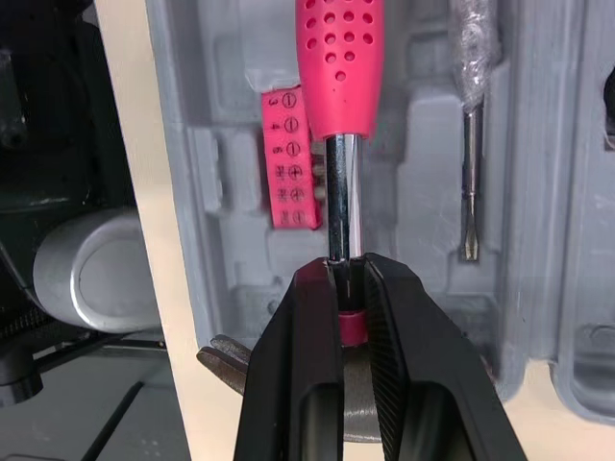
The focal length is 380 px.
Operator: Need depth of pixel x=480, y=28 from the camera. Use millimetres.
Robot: 105 millimetres
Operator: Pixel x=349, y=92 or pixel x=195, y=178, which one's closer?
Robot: Pixel x=349, y=92
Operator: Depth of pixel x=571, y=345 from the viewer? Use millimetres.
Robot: 117 millimetres
